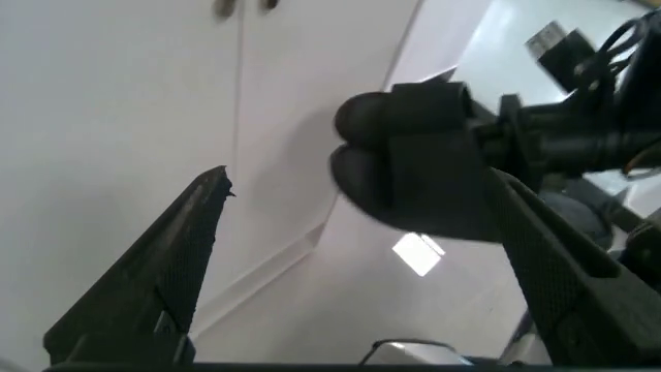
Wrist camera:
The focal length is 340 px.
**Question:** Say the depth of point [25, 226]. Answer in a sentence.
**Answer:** It's roughly 0.203 metres from the lens.

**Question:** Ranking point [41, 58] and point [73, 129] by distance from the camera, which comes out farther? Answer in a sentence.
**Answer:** Point [73, 129] lies farther out.

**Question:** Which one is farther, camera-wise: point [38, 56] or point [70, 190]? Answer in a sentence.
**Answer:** That's point [70, 190].

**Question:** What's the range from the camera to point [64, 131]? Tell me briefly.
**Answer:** Close to 0.188 metres.

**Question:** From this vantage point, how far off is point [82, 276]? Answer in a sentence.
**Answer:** The depth is 0.262 metres.

